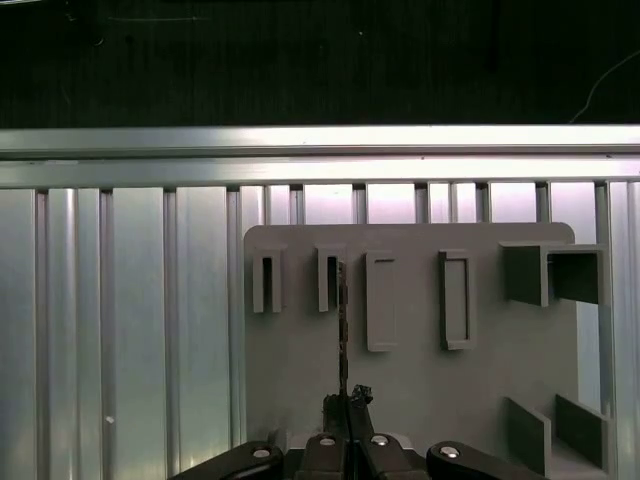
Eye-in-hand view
Input: Check whether the distance from the camera to the point at <164, 94> exceeds 1.7 m.
A. No
B. Yes
Output: A. No
Input: What's the distance from my viewpoint to the point at <155, 271>?
A. 0.023 m
B. 0.051 m
C. 0.245 m
D. 0.112 m
Output: C. 0.245 m
Input: Give me the depth of the point at <562, 375>.
A. 0.247 m
B. 1.571 m
C. 0.848 m
D. 0.457 m
Output: A. 0.247 m
Input: For the log: distance between the point at <562, 375> and the point at <155, 271>?
A. 0.547 m
B. 0.127 m
C. 0.263 m
D. 1.135 m
Output: C. 0.263 m
